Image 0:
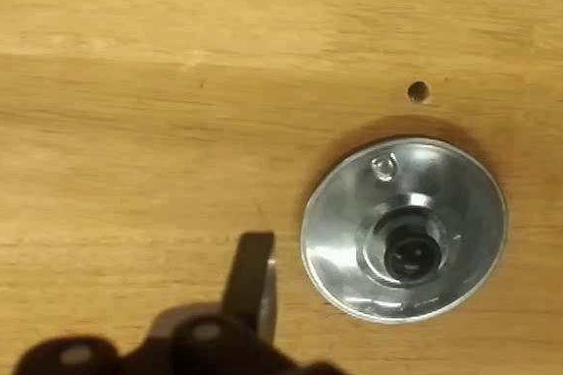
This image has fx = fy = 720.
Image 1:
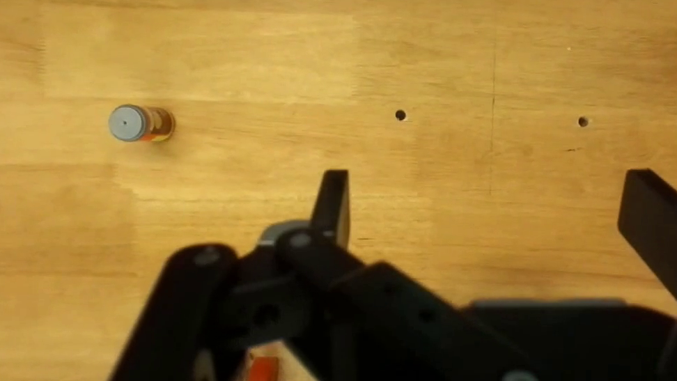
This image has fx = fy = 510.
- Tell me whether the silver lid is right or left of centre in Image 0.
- Right
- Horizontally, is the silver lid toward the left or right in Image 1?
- Left
